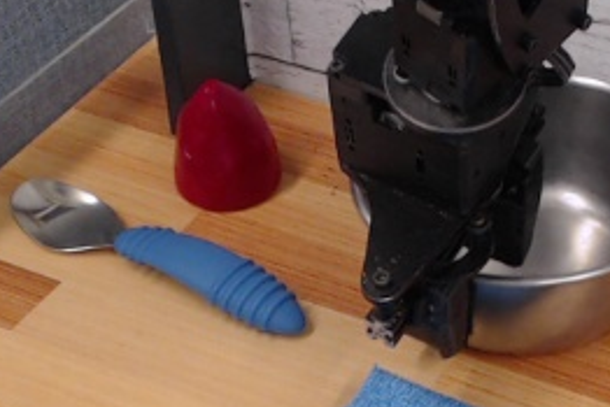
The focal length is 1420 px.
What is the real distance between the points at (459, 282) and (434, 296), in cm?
0.9
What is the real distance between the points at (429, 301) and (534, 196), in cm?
5.9
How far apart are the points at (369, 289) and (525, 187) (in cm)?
7.5
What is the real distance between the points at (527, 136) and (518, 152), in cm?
0.7
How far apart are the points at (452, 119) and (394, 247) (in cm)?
5.0
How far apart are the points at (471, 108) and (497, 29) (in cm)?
3.5
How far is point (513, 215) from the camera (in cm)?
47.5
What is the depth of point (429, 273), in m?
0.43
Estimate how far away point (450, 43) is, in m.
0.37
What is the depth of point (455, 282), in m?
0.43
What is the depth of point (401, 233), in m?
0.42
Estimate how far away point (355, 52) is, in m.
0.40
